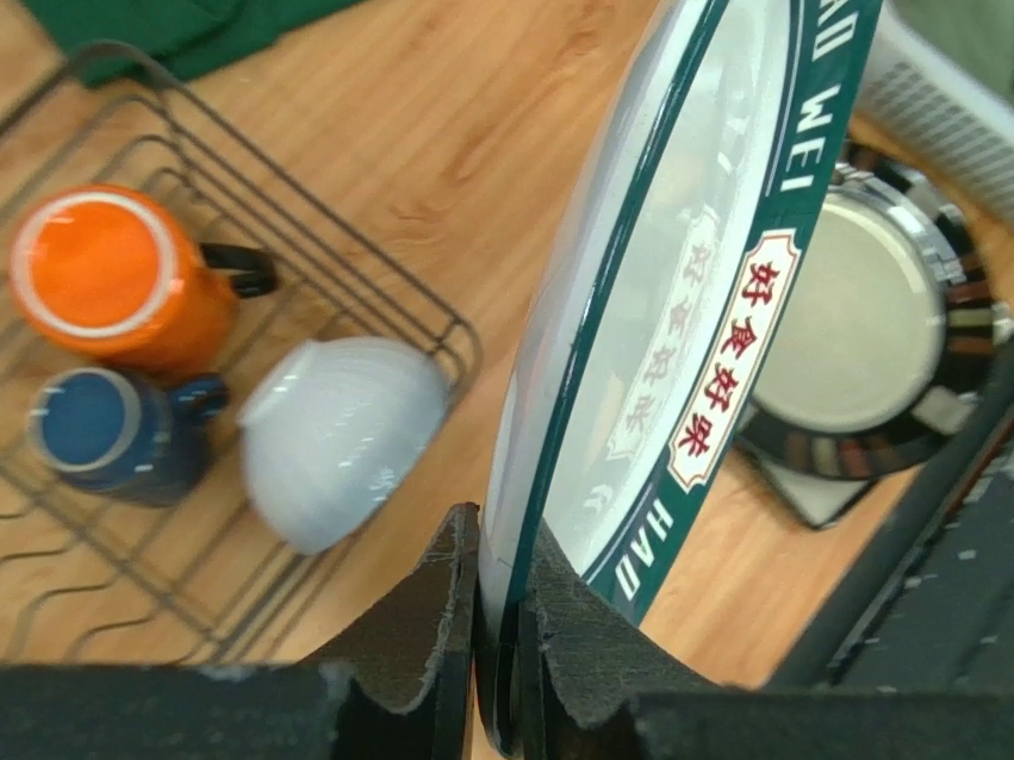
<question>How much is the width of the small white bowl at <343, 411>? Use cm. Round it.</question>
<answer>11cm</answer>
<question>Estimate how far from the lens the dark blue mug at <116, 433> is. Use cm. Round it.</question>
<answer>36cm</answer>
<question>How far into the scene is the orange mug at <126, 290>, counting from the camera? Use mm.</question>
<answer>363mm</answer>
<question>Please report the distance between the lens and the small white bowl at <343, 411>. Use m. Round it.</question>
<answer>0.36m</answer>
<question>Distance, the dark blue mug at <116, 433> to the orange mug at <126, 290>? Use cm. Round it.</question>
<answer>7cm</answer>
